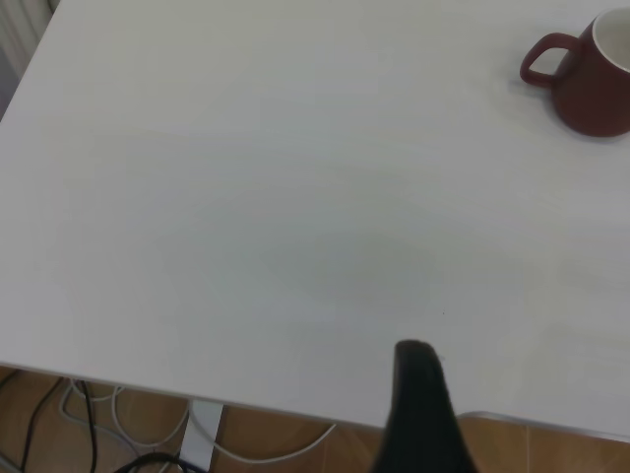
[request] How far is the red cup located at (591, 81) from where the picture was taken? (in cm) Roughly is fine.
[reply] 51 cm
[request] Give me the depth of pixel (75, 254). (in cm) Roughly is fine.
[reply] 51 cm
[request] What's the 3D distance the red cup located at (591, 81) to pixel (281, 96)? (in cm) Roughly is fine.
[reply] 27 cm
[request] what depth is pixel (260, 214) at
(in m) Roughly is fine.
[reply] 0.53 m
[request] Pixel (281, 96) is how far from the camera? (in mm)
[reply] 578 mm
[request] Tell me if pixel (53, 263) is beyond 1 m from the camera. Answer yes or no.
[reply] no
